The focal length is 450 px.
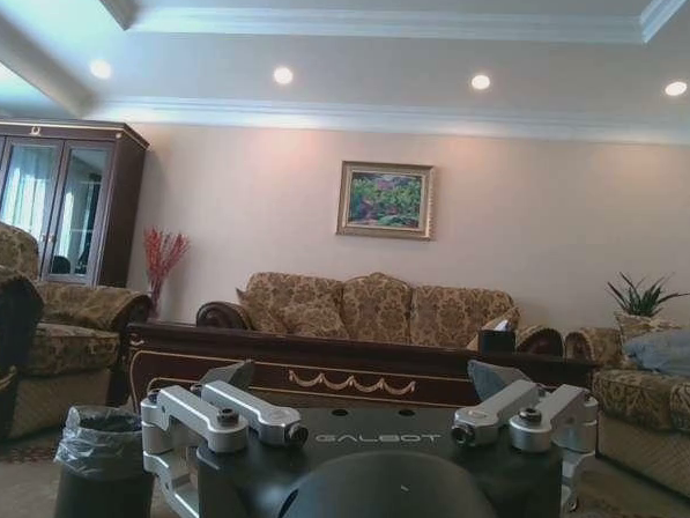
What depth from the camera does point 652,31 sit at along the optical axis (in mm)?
2781

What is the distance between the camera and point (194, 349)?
1632mm

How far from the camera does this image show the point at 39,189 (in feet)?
11.866

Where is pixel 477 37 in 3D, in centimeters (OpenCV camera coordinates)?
(85.6, -142.7, 292.6)

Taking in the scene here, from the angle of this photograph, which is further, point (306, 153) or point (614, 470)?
point (306, 153)

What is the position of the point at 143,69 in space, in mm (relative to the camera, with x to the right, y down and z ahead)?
(-1620, -1524, 3621)

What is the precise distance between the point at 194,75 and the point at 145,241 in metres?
1.403

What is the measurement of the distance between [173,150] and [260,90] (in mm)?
952

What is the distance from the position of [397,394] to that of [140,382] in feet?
3.019

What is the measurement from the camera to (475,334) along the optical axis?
3068mm

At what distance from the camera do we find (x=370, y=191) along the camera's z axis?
3.829 m

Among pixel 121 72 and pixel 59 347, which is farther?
pixel 121 72

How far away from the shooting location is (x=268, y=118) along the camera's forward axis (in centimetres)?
401.2

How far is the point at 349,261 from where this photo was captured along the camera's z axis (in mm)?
3748

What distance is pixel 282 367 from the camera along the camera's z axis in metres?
1.610

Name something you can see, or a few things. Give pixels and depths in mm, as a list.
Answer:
- bin (99, 468): 995 mm

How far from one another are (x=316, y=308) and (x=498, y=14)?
227.7 centimetres

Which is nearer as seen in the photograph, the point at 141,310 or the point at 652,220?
the point at 141,310
